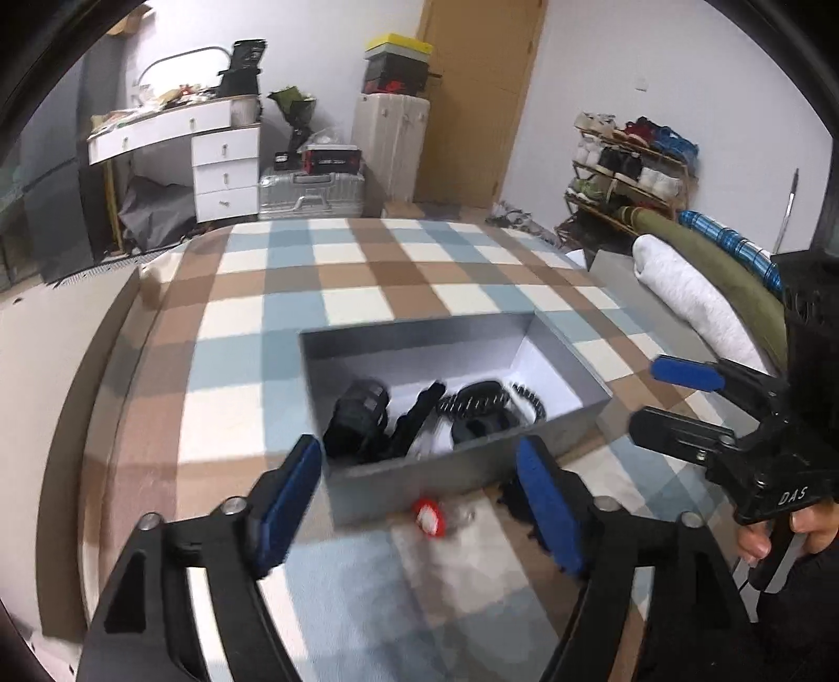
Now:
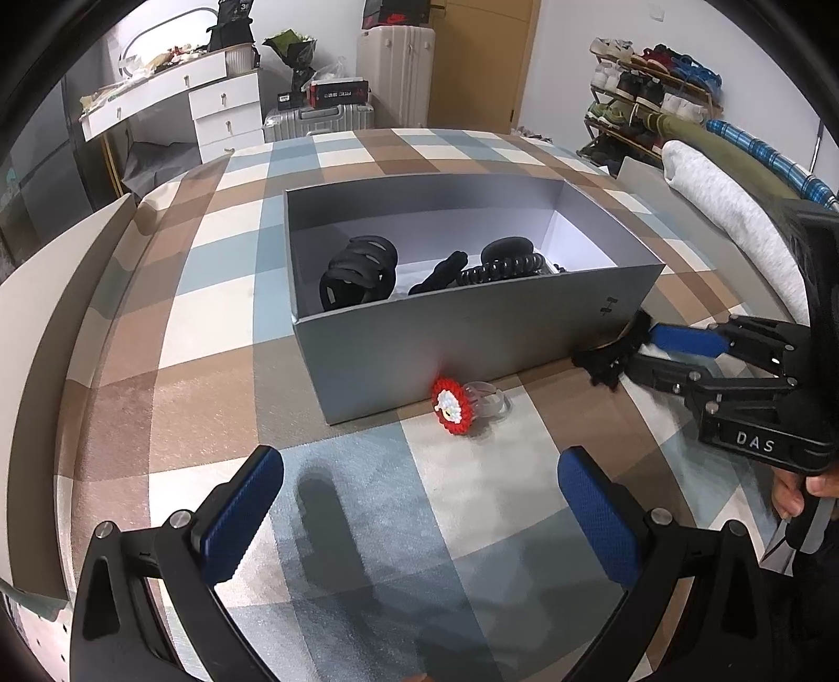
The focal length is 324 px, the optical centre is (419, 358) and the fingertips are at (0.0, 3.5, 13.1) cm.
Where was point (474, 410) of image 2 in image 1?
[446, 523]
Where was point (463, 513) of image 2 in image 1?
[436, 598]
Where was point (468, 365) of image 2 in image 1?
[443, 487]
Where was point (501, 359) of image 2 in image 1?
[469, 482]
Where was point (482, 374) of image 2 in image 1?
[454, 490]
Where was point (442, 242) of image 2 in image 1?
[425, 370]
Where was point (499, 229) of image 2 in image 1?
[474, 357]
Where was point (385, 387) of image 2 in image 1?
[379, 505]
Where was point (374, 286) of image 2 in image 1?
[371, 433]
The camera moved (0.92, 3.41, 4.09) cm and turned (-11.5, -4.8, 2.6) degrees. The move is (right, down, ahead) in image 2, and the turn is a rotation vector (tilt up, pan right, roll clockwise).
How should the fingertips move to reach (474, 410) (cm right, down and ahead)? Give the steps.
In image 1: (446, 523)
Lens distortion: too large to triangulate
Depth ≈ 13.9 cm
Right of the camera = (x - centre x) * depth / focal length = (474 - 419) * 13.9 / 324 = 2.4 cm
Down from the camera = (y - centre y) * depth / focal length = (410 - 358) * 13.9 / 324 = 2.2 cm
Offset = (right, down, depth) - fingertips = (2.4, 2.2, 13.9) - (0.0, 3.5, 13.1) = (2.4, -1.3, 0.8) cm
Between the fingers? maybe
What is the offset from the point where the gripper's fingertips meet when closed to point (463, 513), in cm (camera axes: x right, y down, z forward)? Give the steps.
In image 1: (436, 598)
Lens distortion: too large to triangulate
Depth ≈ 11.7 cm
Right of the camera ≈ 1.7 cm
Down from the camera ≈ 6.2 cm
Offset = (right, down, depth) - fingertips = (1.7, 6.2, 11.7) - (0.0, 3.5, 13.1) = (1.7, 2.7, -1.4) cm
Between the fingers? no
